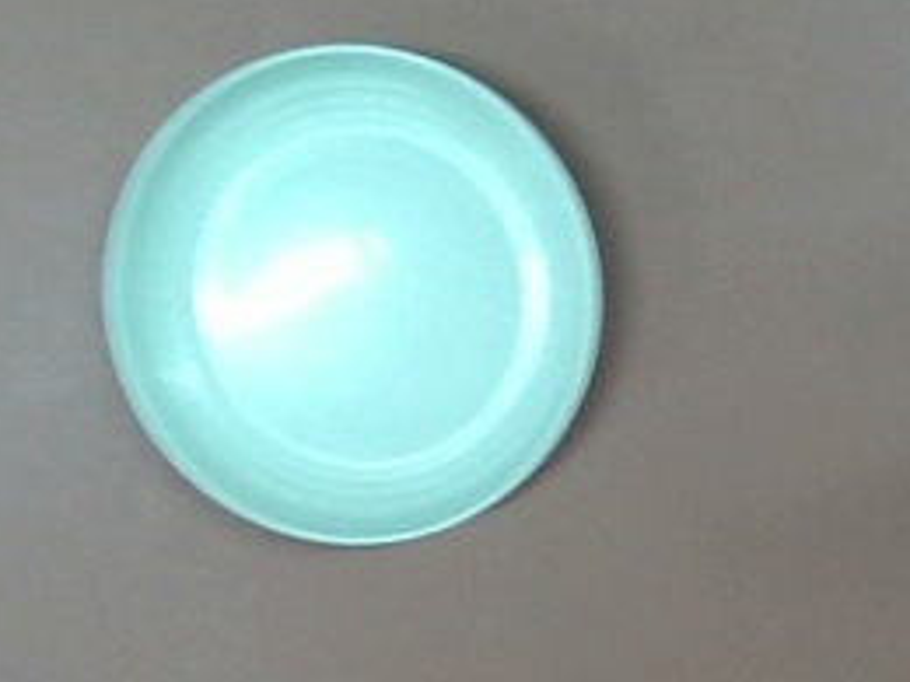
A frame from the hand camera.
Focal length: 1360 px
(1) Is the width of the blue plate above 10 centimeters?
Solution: Yes
